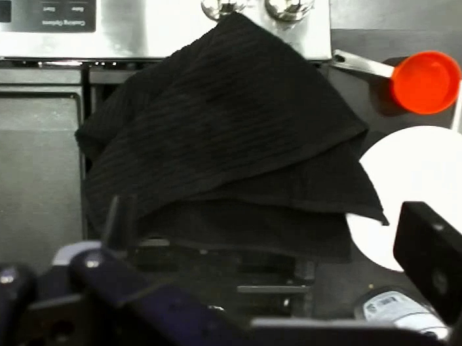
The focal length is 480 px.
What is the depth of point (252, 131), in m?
0.459
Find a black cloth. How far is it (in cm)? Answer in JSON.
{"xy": [221, 136], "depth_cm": 46.3}
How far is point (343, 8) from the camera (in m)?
1.449
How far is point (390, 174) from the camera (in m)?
0.520
